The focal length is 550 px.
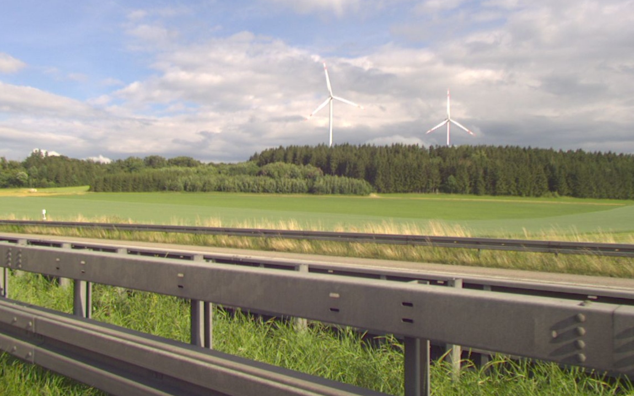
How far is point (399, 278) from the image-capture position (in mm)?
12278

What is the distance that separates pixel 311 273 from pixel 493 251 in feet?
21.1

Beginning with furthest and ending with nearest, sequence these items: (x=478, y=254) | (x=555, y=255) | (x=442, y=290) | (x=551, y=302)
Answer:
(x=478, y=254) > (x=555, y=255) > (x=442, y=290) > (x=551, y=302)

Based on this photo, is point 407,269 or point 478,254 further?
point 478,254

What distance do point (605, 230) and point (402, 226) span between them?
17.8 ft

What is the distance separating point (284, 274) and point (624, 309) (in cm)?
682

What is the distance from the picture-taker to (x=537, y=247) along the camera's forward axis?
15096 millimetres

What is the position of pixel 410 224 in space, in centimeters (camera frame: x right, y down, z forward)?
(297, 84, 1807)

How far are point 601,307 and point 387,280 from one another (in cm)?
416

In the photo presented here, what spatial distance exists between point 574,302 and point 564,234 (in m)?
6.02

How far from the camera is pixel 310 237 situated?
19.5m

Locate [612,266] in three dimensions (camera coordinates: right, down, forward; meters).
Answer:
(7.01, 1.60, 13.99)

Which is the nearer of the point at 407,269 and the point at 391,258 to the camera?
the point at 407,269

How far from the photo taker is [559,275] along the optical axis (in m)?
13.8

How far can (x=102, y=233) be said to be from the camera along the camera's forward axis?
87.6 ft

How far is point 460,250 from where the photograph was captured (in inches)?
649

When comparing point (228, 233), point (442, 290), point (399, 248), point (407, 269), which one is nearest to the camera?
point (442, 290)

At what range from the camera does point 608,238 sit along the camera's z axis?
46.7 ft

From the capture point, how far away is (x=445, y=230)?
16.9 meters

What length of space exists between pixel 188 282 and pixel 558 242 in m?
9.45

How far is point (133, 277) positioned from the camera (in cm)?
1244

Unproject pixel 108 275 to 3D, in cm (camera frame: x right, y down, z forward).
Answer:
(-498, 181, 1273)

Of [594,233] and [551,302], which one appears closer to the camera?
[551,302]
